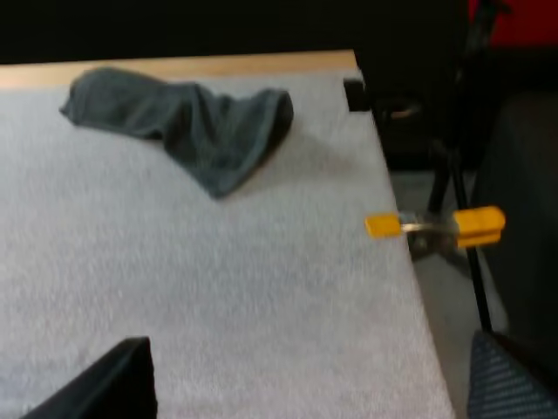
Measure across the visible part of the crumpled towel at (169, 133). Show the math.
True span ≈ 24.7 cm
Opposite edges: (69, 120), (275, 147)
Apparent span = √((275 - 69)² + (147 - 120)²) = 208 px
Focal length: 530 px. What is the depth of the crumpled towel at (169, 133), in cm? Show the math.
Distance from the camera = focal length × true span / apparent span = 530 × 24.7 / 208 = 62.9 cm
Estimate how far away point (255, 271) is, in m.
0.494
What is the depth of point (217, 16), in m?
1.101
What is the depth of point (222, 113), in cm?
59.8
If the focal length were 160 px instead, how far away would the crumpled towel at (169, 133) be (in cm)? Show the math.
Distance from the camera = focal length × true span / apparent span = 160 × 24.7 / 208 = 19.0 cm
